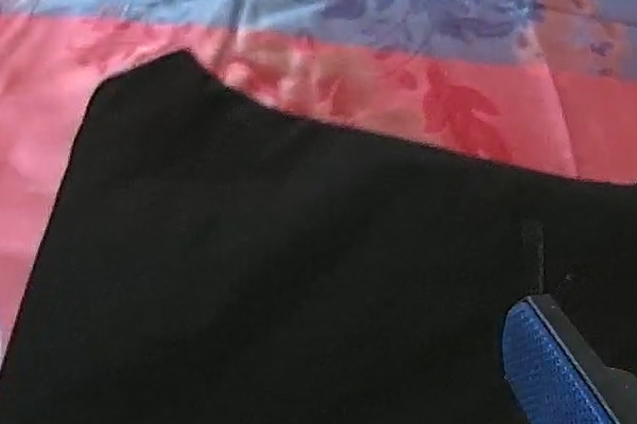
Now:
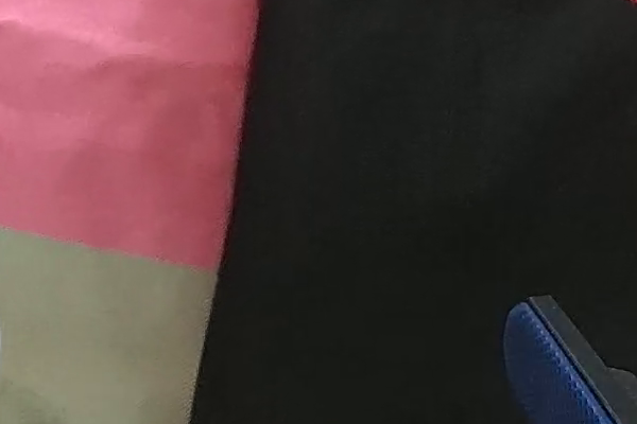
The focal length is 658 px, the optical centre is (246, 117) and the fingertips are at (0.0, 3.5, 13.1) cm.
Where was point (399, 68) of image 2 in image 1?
[137, 242]
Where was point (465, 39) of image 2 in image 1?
[201, 211]
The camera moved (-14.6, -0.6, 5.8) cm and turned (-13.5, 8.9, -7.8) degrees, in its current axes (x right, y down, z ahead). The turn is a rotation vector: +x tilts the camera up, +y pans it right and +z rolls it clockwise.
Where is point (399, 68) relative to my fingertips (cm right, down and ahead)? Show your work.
Match in image 1: (137, 242)
Lens distortion: small
With the camera's turn undone = (137, 242) rotated by (13.5, -8.9, 7.8) degrees = (25, 64)
Parallax in x = 25 - 399 = -374 px
Pixels from centre = 25 - 246 = -221 px
Depth = (focal length · move right - pixels from centre · move ahead) / parallax = (658 · (-14.6) - (-221) · 5.8) / (-374) = (-9606.8 - (-1281.8)) / (-374) = -8325 / (-374) = 22.3 cm
Right of the camera = (x - centre x) · depth / focal length = (399 - 246) · 22.3 / 658 = 5.2 cm
Down from the camera = (y - centre y) · depth / focal length = (68 - 117) · 22.3 / 658 = -1.7 cm
Offset = (right, down, depth) - fingertips = (5.2, -1.7, 22.3) - (0.0, 3.5, 13.1) = (5.2, -5.2, 9.2) cm
Between the fingers? no
